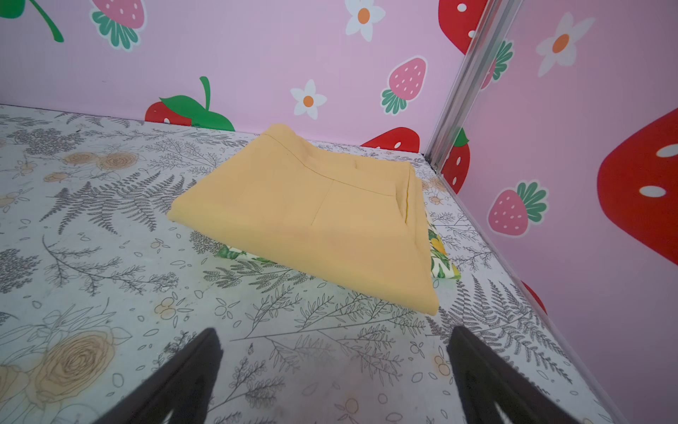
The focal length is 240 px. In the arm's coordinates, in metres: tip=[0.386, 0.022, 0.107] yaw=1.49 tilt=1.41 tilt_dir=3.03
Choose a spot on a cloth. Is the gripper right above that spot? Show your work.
Cloth: at (326, 212)
Going straight down, the gripper lands at: (310, 423)
Offset right in the picture: about -0.003 m
Offset up in the picture: about 0.143 m
Picture right, in the arm's axes = (cos(yaw), sin(yaw)) = (cos(1.49), sin(1.49)) = (0.081, 0.997)
Picture up, in the arm's axes = (-sin(yaw), cos(yaw)) = (-0.997, 0.081)
Move = offset right * picture right + offset up * picture up = -0.003 * (0.081, 0.997) + 0.143 * (-0.997, 0.081) = (-0.143, 0.009) m
Target = tip + move = (0.386, 0.022) + (-0.143, 0.009) = (0.243, 0.031) m
Distance to move = sqrt((-0.143)^2 + 0.009^2) = 0.143 m
Lined up (within 0.02 m)? 0.143 >= 0.02, so no
